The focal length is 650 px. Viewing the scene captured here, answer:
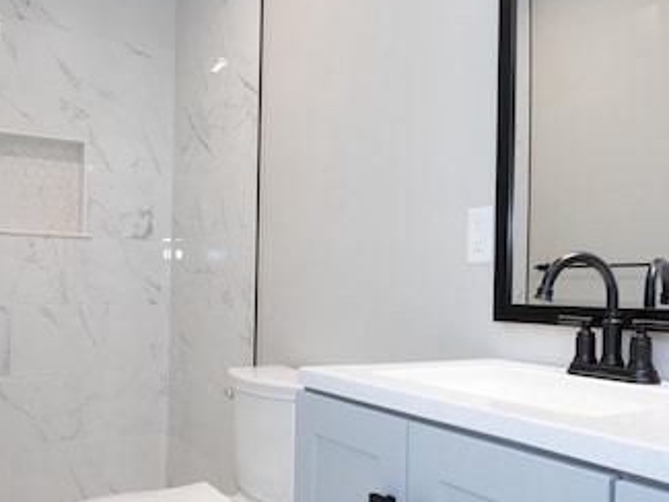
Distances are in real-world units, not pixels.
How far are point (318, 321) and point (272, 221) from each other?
46 centimetres

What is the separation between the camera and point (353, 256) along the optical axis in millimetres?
1870

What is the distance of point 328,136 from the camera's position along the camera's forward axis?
200 centimetres

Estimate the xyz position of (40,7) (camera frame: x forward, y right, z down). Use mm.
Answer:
(2891, -1318, -1084)

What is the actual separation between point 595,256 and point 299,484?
685 millimetres

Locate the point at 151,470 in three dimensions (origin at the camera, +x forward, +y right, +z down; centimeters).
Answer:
(307, -90, 107)

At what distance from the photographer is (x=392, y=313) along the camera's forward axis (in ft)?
5.61

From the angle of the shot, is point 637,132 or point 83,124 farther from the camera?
point 83,124

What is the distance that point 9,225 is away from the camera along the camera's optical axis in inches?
112

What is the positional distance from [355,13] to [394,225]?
658mm

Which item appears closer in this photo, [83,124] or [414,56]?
[414,56]

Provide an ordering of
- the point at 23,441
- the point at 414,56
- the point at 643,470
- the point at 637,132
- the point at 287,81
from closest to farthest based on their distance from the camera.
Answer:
the point at 643,470 → the point at 637,132 → the point at 414,56 → the point at 287,81 → the point at 23,441

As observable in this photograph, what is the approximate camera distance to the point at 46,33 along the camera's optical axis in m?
2.90

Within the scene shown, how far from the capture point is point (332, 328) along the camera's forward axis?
1.95m

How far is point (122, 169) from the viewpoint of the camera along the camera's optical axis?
10.0ft

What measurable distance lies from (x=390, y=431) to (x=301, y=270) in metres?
1.22

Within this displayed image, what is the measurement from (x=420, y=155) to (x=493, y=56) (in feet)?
0.95

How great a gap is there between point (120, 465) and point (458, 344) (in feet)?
7.02

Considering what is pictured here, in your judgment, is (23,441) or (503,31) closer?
(503,31)

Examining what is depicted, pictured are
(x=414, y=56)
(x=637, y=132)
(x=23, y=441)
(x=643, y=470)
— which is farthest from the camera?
(x=23, y=441)

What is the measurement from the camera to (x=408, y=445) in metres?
0.90

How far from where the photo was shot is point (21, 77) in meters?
2.84

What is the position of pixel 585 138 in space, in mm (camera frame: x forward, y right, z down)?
(1307, 490, -217)
